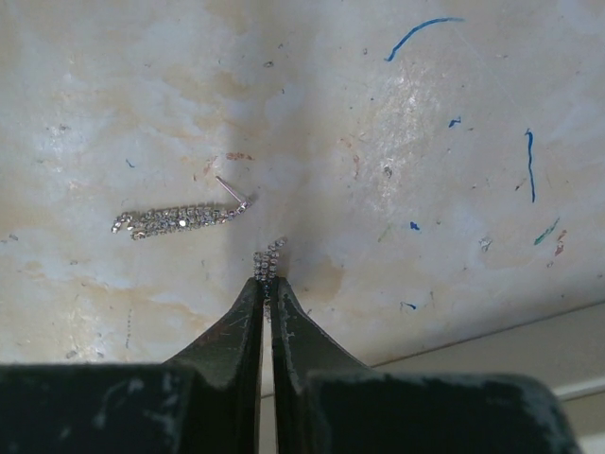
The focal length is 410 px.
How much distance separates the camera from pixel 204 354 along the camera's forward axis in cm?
7.9

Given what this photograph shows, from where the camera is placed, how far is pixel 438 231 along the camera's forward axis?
0.140 metres

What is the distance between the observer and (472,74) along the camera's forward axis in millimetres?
116

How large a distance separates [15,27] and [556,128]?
0.157 metres

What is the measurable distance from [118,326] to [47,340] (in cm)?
3.4

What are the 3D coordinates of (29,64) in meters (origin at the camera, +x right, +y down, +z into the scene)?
(-0.079, -0.047, 0.112)

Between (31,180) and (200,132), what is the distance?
0.198 ft

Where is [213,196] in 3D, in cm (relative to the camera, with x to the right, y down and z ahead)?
(-3.0, -1.0, 13.3)

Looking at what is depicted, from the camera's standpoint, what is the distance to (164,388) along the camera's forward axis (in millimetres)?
32

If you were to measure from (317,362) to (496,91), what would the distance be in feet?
0.303

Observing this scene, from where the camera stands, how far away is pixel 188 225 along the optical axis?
0.138 metres

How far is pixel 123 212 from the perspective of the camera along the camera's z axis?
136 millimetres

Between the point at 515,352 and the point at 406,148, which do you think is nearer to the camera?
the point at 406,148

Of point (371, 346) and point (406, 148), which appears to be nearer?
point (406, 148)

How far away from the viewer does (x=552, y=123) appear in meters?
0.123

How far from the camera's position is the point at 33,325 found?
0.160m

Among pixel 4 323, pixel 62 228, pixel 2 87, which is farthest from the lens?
pixel 4 323

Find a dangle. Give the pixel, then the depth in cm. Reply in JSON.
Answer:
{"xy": [181, 220], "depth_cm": 13.7}
